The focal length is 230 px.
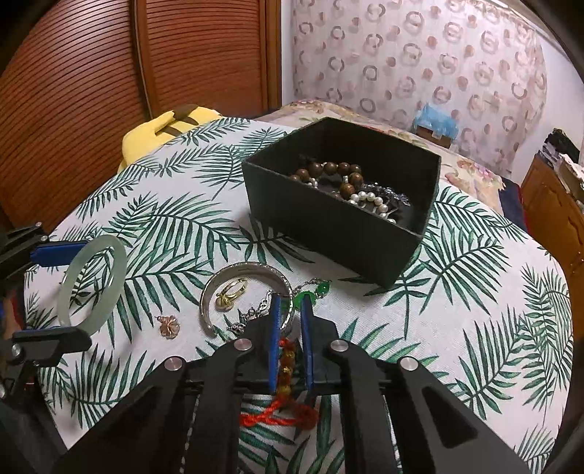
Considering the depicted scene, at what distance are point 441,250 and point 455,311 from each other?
2.32 inches

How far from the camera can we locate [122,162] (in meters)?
0.473

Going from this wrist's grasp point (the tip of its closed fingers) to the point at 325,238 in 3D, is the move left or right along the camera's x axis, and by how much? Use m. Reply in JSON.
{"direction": "right", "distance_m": 0.022}

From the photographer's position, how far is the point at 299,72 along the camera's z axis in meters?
1.706

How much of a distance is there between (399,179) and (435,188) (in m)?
0.074

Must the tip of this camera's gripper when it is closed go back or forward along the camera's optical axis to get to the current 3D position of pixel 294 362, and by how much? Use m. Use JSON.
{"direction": "back", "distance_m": 0.018}

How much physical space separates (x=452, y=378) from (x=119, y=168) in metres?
0.770

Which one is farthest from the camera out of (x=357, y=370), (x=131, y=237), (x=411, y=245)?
(x=131, y=237)

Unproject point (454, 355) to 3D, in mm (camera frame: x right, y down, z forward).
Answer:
(111, 74, 109)

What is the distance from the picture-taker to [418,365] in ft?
0.207

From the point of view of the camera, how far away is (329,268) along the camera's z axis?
15.9 cm

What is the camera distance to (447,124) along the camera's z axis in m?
1.281

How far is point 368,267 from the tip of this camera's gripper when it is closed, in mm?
56

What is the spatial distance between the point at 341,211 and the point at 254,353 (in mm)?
86

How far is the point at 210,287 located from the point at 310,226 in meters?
0.079

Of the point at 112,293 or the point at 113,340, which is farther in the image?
the point at 113,340

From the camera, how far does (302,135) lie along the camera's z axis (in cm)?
19.1

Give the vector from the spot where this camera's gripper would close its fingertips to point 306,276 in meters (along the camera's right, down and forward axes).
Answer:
(0.010, -0.015, 0.026)

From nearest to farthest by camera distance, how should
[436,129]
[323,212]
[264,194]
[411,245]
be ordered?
[411,245], [323,212], [264,194], [436,129]

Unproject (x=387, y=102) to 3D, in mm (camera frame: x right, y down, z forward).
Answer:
(831, -1241, 1514)

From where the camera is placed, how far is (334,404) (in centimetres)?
10.1

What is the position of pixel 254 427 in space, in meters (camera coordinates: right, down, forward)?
(-0.020, 0.099, 0.092)

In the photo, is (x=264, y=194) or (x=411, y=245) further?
(x=264, y=194)

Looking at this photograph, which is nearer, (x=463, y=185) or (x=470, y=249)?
(x=470, y=249)

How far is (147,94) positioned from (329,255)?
0.899 m

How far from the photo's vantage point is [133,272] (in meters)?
0.157

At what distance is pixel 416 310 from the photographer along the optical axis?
5.29 inches
